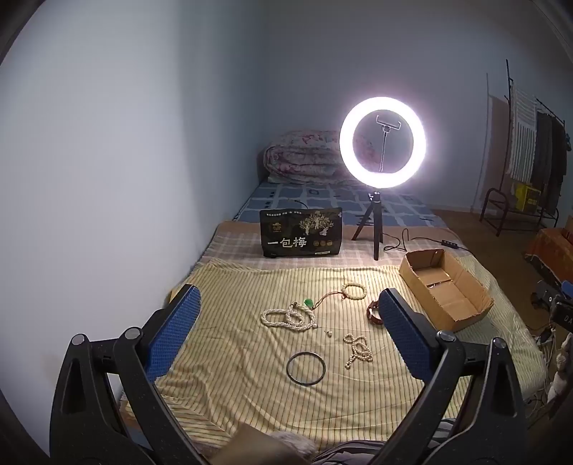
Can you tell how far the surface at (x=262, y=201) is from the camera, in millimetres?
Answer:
1128 mm
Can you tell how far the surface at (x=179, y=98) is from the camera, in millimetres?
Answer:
461 mm
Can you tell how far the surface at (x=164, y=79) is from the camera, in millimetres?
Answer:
378 mm
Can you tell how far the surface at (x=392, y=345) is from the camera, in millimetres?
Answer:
360 mm
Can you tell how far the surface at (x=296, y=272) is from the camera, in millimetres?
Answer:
586 mm
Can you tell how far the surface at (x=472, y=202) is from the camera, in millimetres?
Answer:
1758 mm
